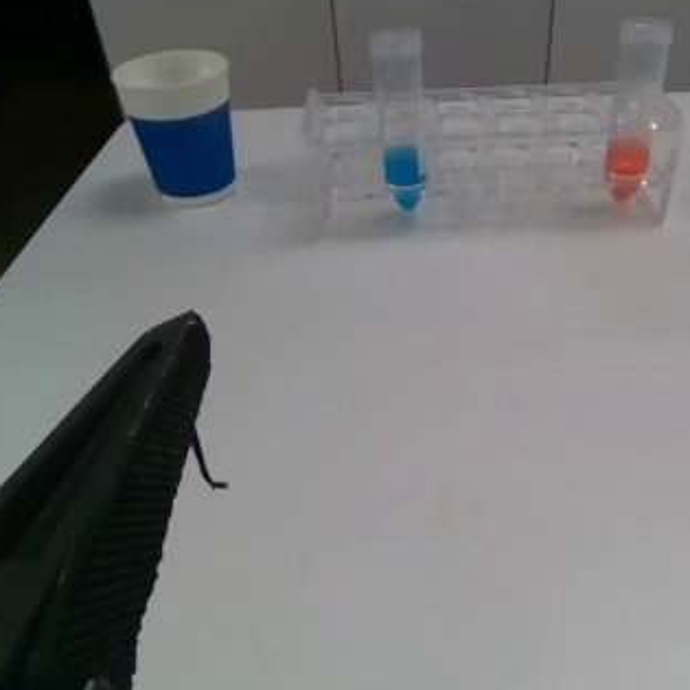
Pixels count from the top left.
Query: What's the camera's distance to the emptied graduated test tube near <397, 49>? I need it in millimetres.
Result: Approximately 427 millimetres.
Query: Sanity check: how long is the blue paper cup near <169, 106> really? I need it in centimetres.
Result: Approximately 10.9 centimetres.
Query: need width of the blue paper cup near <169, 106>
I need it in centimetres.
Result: Approximately 6.4 centimetres.
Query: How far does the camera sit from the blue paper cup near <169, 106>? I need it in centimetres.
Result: Approximately 46.3 centimetres.
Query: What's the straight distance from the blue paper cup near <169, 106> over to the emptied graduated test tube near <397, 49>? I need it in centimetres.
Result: Approximately 15.6 centimetres.
